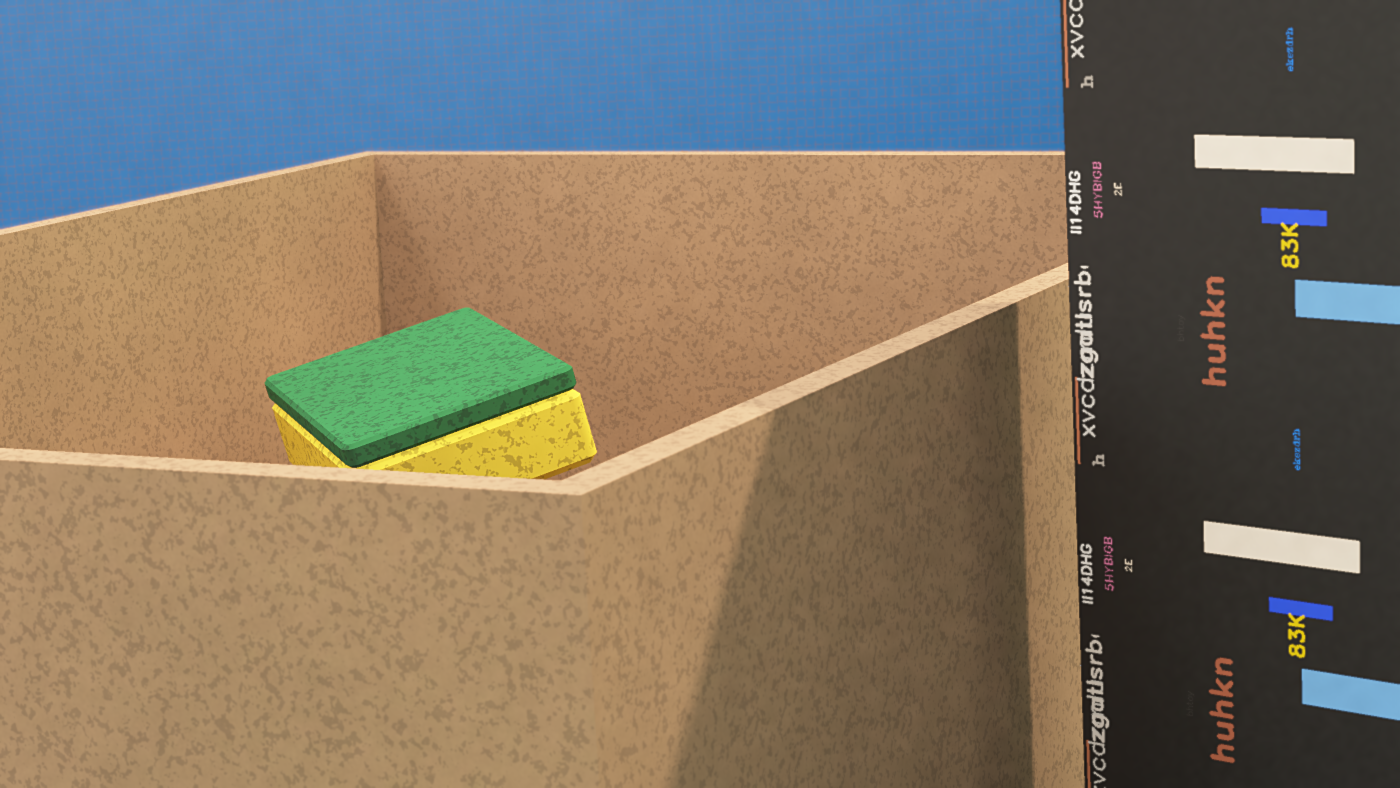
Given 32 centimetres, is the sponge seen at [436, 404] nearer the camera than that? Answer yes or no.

no

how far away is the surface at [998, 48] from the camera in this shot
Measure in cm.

387.9

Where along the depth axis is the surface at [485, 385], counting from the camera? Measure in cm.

71.8

